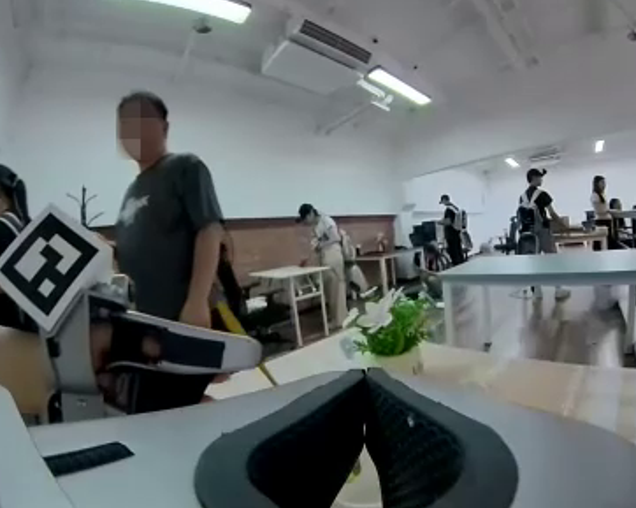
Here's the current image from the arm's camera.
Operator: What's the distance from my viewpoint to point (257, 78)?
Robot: Roughly 3.02m
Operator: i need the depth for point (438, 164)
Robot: Roughly 4.28m
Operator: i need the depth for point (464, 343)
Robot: Roughly 2.05m
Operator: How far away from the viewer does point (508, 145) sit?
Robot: Roughly 3.26m
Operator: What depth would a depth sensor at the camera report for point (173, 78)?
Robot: Roughly 2.64m
